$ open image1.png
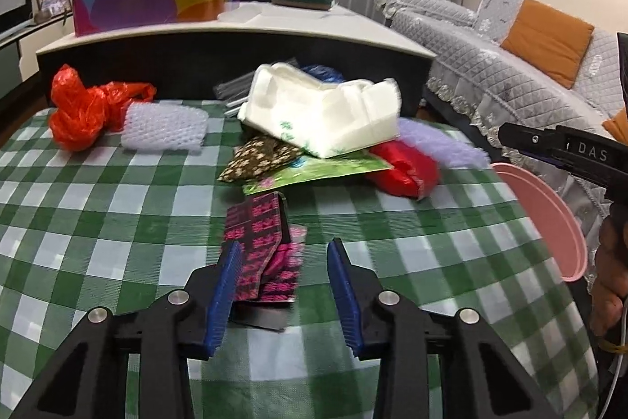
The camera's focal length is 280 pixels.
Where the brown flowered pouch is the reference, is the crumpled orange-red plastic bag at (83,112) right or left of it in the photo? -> Left
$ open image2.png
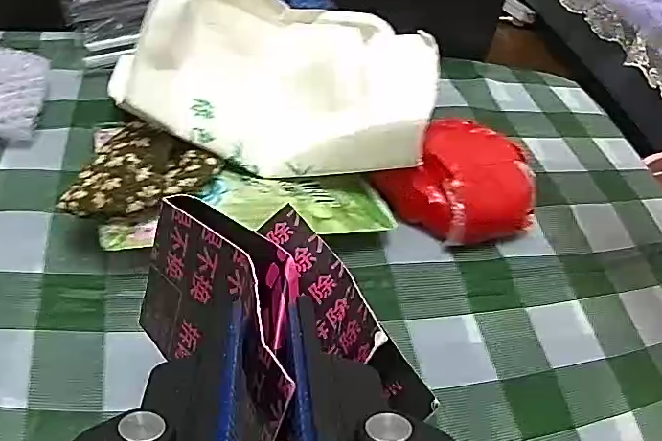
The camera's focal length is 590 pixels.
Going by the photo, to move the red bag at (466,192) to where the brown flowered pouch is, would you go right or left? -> Left
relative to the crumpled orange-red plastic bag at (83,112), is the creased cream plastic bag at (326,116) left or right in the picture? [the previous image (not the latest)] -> Right
